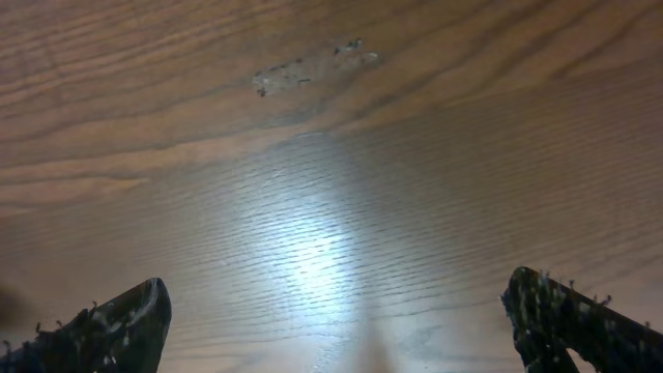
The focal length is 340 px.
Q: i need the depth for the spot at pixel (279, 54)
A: 215 mm
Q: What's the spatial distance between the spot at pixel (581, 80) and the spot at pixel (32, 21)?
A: 354 mm
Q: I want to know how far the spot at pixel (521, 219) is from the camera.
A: 248 mm
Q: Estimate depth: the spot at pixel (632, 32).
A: 202 mm
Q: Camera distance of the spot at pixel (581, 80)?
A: 213 mm
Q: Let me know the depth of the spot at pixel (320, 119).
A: 229 mm
